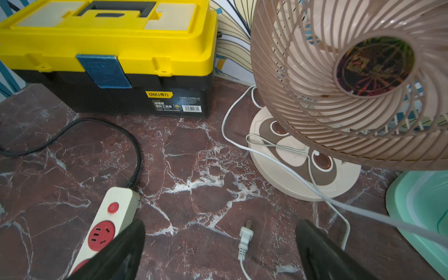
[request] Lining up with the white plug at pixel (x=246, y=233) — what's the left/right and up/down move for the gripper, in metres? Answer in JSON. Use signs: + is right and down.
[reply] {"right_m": 0.038, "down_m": 0.138}
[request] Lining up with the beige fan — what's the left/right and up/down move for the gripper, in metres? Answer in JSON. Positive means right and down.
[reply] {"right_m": 0.106, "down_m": -0.081}
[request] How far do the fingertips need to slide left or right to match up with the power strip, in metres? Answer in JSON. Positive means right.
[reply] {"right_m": -0.167}
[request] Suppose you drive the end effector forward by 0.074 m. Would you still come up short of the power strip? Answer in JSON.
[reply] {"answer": true}
